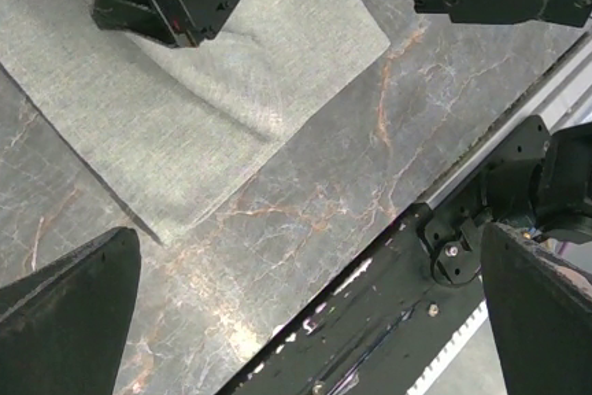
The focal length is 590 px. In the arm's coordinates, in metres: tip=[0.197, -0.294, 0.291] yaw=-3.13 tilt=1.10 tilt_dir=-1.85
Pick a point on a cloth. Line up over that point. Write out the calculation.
Cloth: pixel (174, 118)
Spot straight below the gripper: (102, 248)
Error right in the picture ≈ 0.045 m
Error up in the picture ≈ 0.090 m
Picture right, in the arm's axes = (cos(yaw), sin(yaw)) = (cos(-3.13), sin(-3.13)) = (-1.000, -0.012)
Picture up, in the arm's axes = (-sin(yaw), cos(yaw)) = (0.012, -1.000)
Move = error right × picture right + error up × picture up = 0.045 × (-1.000, -0.012) + 0.090 × (0.012, -1.000) = (-0.044, -0.091) m
Target = tip + move = (0.197, -0.294) + (-0.044, -0.091) = (0.153, -0.385) m
Distance to move = √((-0.044)² + (-0.091)²) = 0.101 m
Lined up before moving (within 0.02 m)? 0.101 ≥ 0.02, so no
